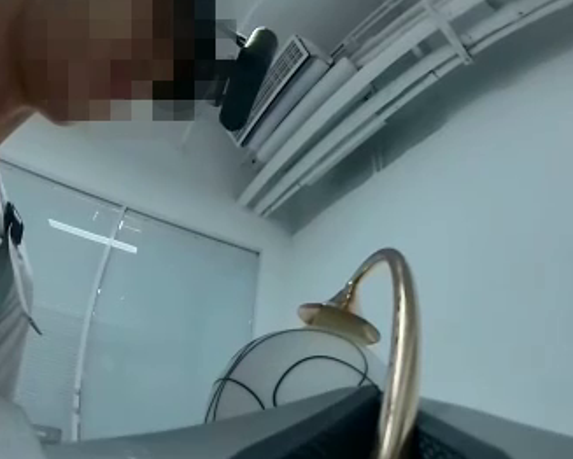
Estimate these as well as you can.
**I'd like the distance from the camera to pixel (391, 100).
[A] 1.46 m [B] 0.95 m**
[A] 1.46 m

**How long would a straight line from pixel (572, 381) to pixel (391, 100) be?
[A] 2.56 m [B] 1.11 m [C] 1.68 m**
[C] 1.68 m

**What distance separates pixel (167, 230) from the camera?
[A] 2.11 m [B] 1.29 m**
[A] 2.11 m

